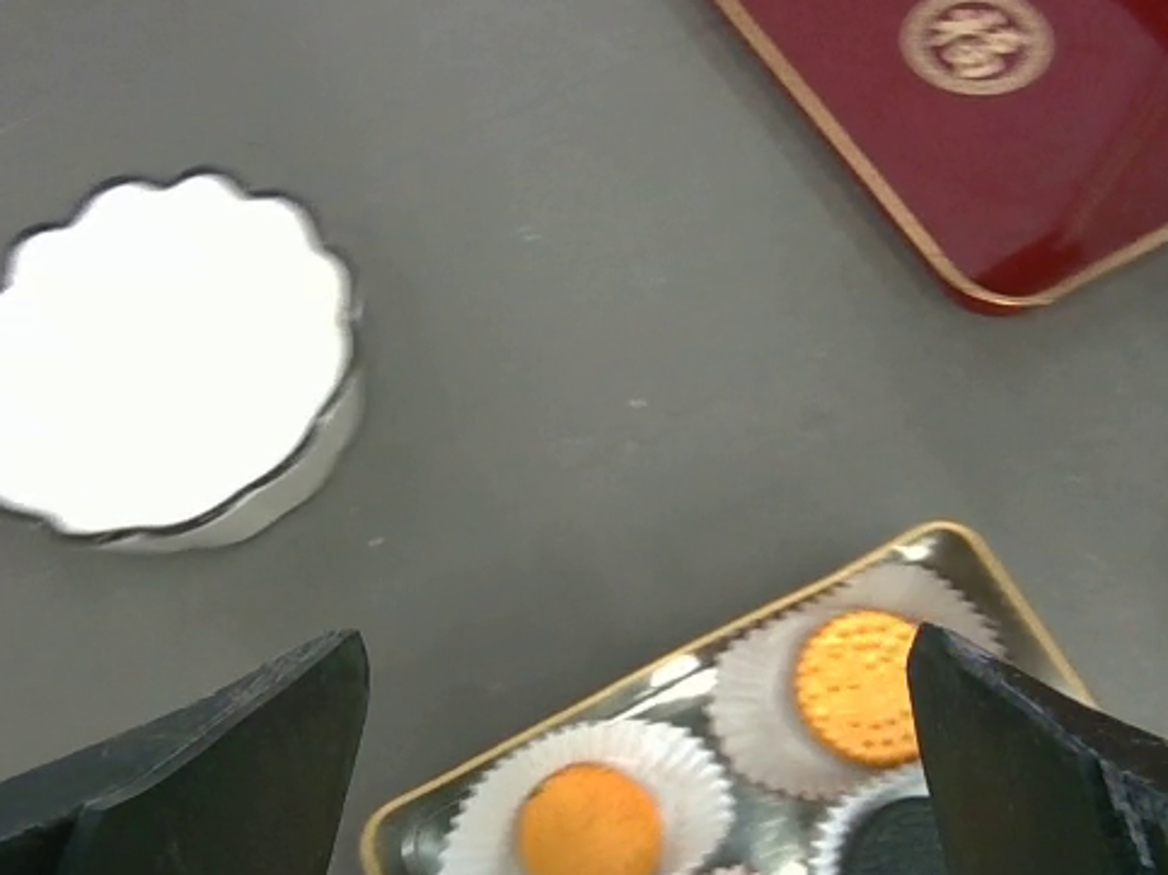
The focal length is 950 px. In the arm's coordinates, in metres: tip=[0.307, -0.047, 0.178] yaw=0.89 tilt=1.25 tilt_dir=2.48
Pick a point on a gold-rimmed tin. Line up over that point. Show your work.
Gold-rimmed tin: pixel (371, 844)
Spot straight below the gripper: (678, 775)
Gap right in the image ≈ -0.080 m
Gap up in the image ≈ -0.021 m
Image right, in the arm's axes = (cos(yaw), sin(yaw)) = (cos(0.89), sin(0.89)) = (0.629, 0.777)
Image up, in the arm's axes = (-sin(yaw), cos(yaw)) = (-0.777, 0.629)
Move = gap right * image right + gap up * image up = -0.080 * (0.629, 0.777) + (-0.021) * (-0.777, 0.629) = (-0.034, -0.075) m
Goal = tip + move = (0.307, -0.047) + (-0.034, -0.075) = (0.273, -0.122) m
Distance to move = sqrt((-0.034)^2 + (-0.075)^2) = 0.082 m
Lined up to begin with (within 0.02 m)? 0.082 >= 0.02, so no
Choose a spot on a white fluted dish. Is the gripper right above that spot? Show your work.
White fluted dish: pixel (155, 358)
Spot straight below the gripper: (678, 775)
Gap right in the image ≈ -0.184 m
Gap up in the image ≈ 0.146 m
Image right, in the arm's axes = (cos(yaw), sin(yaw)) = (cos(0.89), sin(0.89)) = (0.629, 0.777)
Image up, in the arm's axes = (-sin(yaw), cos(yaw)) = (-0.777, 0.629)
Move = gap right * image right + gap up * image up = -0.184 * (0.629, 0.777) + 0.146 * (-0.777, 0.629) = (-0.229, -0.051) m
Goal = tip + move = (0.307, -0.047) + (-0.229, -0.051) = (0.078, -0.098) m
Distance to move = sqrt((-0.229)^2 + (-0.051)^2) = 0.235 m
Lined up (within 0.02 m)? 0.235 >= 0.02, so no
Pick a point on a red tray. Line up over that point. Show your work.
Red tray: pixel (1026, 97)
Spot straight below the gripper: (678, 775)
Gap right in the image ≈ 0.143 m
Gap up in the image ≈ 0.260 m
Image right, in the arm's axes = (cos(yaw), sin(yaw)) = (cos(0.89), sin(0.89)) = (0.629, 0.777)
Image up, in the arm's axes = (-sin(yaw), cos(yaw)) = (-0.777, 0.629)
Move = gap right * image right + gap up * image up = 0.143 * (0.629, 0.777) + 0.260 * (-0.777, 0.629) = (-0.112, 0.275) m
Goal = tip + move = (0.307, -0.047) + (-0.112, 0.275) = (0.195, 0.228) m
Distance to move = sqrt((-0.112)^2 + 0.275^2) = 0.297 m
Lined up to begin with (within 0.02 m)? 0.297 >= 0.02, so no
